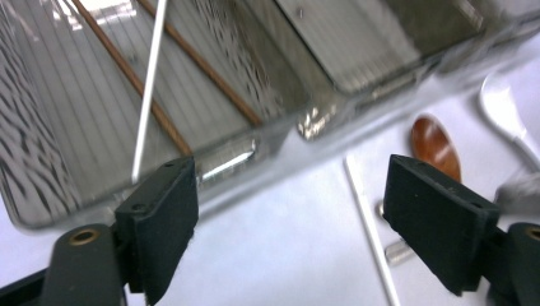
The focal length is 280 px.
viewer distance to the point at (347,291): 20.1cm
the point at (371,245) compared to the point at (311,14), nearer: The point at (371,245)
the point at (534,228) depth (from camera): 6.5cm
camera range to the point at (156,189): 7.4cm
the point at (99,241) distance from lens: 6.1cm
